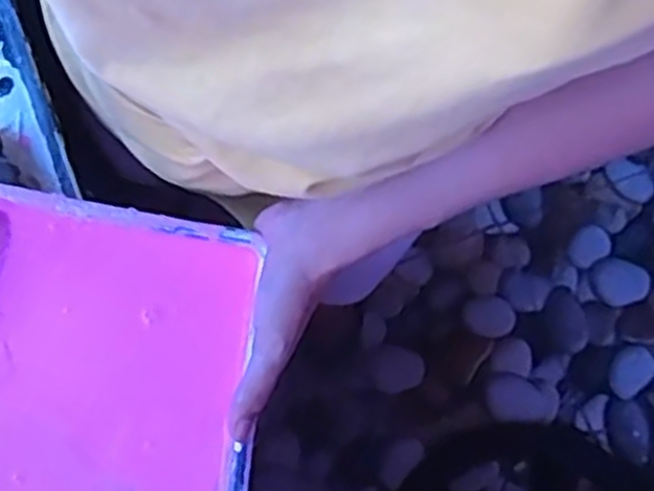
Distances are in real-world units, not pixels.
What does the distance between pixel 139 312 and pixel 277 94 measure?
0.887 ft

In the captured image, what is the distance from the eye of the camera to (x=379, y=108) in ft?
0.92

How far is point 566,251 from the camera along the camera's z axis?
147.5 centimetres

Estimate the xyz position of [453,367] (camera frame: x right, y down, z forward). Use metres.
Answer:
(0.195, 0.196, 1.424)

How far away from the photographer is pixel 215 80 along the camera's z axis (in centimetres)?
31.0

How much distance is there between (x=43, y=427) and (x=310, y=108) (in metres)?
0.32

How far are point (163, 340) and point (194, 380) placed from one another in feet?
0.10

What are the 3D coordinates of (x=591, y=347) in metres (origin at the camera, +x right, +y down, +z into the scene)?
(0.417, 0.161, 1.466)

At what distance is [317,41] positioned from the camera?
270 mm

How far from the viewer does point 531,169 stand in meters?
0.42

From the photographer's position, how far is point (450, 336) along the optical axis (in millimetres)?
1428

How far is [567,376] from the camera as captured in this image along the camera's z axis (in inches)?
57.40

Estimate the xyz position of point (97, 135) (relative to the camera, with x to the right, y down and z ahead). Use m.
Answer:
(-0.199, -0.095, 0.691)

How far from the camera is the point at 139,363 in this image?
1.734 ft

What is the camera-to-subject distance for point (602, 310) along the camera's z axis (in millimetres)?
1474
